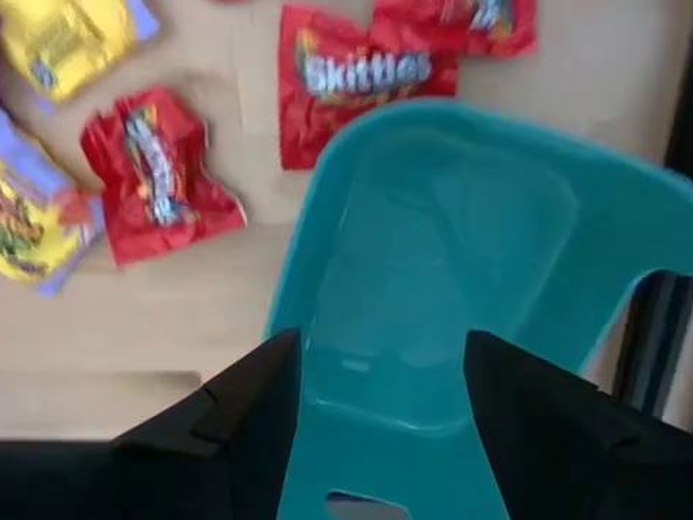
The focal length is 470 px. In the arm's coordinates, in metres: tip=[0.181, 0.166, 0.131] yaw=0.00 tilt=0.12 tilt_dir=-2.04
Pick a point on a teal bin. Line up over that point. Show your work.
Teal bin: pixel (455, 246)
Spot straight below the gripper: (375, 178)
Gap right in the picture ~ 0.043 m
Gap up in the picture ~ -0.035 m
Picture right, in the arm's axes = (cos(yaw), sin(yaw)) = (cos(0.00), sin(0.00)) = (1.000, 0.000)
Picture up, in the arm's axes = (-sin(yaw), cos(yaw)) = (0.000, 1.000)
Move = gap right * picture right + gap up * picture up = 0.043 * (1.000, 0.000) + (-0.035) * (0.000, 1.000) = (0.043, -0.035) m
New position = tip + move = (0.181, 0.166) + (0.043, -0.035) = (0.224, 0.131) m
Distance to move = sqrt(0.043**2 + (-0.035)**2) = 0.055 m
Lined up before the move (within 0.02 m)? 0.055 >= 0.02, so no
